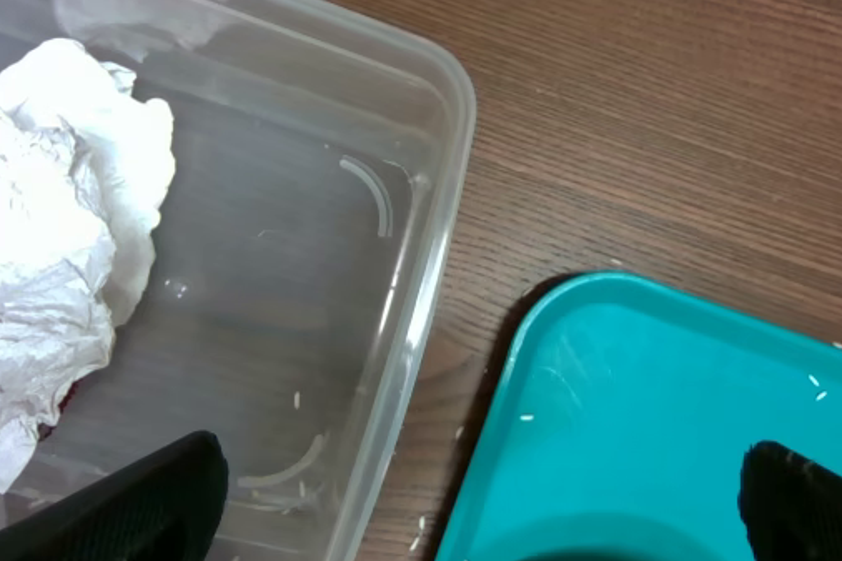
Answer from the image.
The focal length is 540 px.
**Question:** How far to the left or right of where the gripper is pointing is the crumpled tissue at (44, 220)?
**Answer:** left 14.4cm

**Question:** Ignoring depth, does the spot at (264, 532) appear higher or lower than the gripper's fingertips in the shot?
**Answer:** lower

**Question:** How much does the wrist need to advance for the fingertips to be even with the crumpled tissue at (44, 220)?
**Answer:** ~9.4cm

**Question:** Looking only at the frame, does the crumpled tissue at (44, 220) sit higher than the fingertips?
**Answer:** yes

